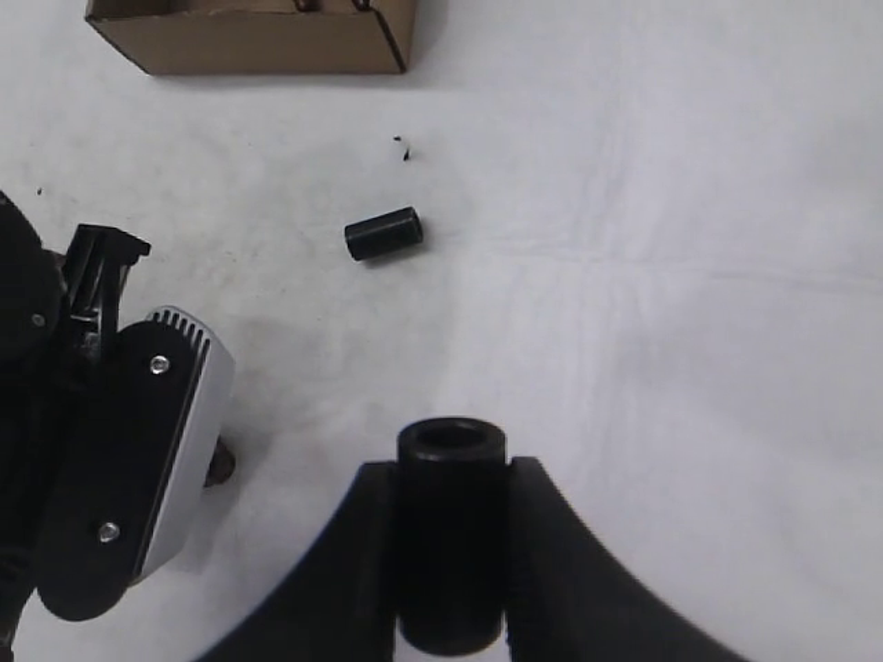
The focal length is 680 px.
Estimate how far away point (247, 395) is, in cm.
32.5
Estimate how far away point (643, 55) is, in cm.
32.3
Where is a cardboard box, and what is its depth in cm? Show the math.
Pixel: (254, 33)
Endpoints: (104, 37), (413, 37)
Size in pixels = 413 - 104 = 309 px
Real size ≈ 15.5 cm
Depth = focal length * real size / size in pixels = 680 * 15.5 / 309 = 34.1 cm
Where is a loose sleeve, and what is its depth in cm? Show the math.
Pixel: (384, 231)
Endpoints: (346, 246), (421, 223)
Size in pixels = sqrt((421 - 346)^2 + (246 - 223)^2) = 78 px
Real size ≈ 3.6 cm
Depth = focal length * real size / size in pixels = 680 * 3.6 / 78 = 31.4 cm
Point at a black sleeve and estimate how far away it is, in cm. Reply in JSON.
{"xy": [451, 550], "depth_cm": 10.1}
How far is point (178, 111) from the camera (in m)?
0.365
